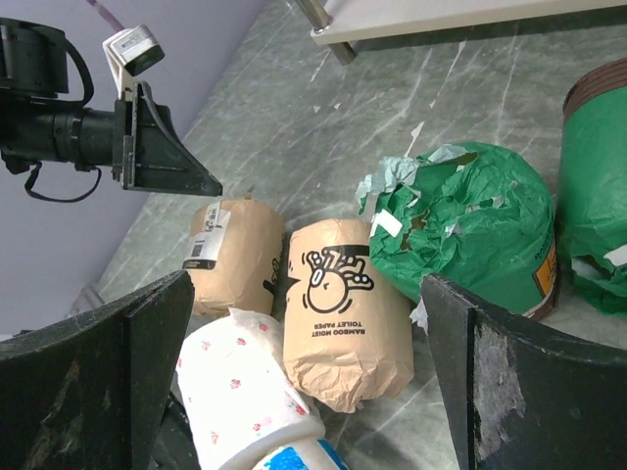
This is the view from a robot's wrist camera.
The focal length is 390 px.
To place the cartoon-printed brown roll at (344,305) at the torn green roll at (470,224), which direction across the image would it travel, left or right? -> right
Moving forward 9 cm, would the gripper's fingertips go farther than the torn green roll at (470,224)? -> yes
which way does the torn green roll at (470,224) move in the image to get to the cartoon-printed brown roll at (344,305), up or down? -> down
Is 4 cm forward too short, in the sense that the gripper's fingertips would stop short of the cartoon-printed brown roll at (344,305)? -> yes
